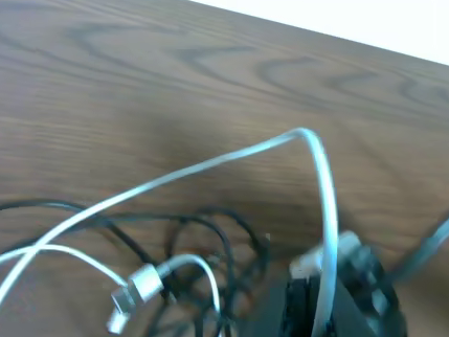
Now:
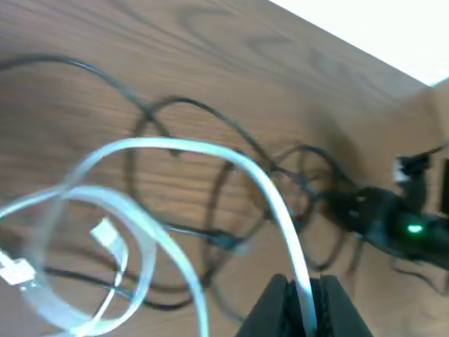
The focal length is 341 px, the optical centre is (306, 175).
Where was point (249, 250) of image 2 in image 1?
hidden
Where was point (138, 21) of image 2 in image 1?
[218, 81]
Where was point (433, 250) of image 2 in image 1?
moved
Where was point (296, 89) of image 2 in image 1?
[383, 121]
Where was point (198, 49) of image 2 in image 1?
[274, 96]
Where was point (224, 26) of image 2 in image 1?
[301, 72]
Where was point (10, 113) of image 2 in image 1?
[108, 170]
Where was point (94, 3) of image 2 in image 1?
[182, 73]
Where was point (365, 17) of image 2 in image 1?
out of view
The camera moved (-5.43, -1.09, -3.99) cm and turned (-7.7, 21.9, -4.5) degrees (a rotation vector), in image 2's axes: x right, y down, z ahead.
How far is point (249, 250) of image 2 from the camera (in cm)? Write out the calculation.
Same point in image 1: hidden, so can't triangulate
Depth by eye ≈ 36.8 cm
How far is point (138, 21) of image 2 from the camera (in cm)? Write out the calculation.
Same point in image 1: (218, 81)
Lens distortion: small
With the camera's turn undone = (218, 81) rotated by (7.7, -21.9, 4.5) degrees = (57, -11)
Disparity in x = 57 − 138 = -81 px
Pixels from centre = 57 − 306 = -249 px
Depth = (focal length × move right − pixels from centre × move ahead) / disparity = (341 × (-5.43) − (-249) × (-3.99)) / (-81) = (-1851.63 − 993.51) / (-81) = -2845.14 / (-81) = 35.1 cm
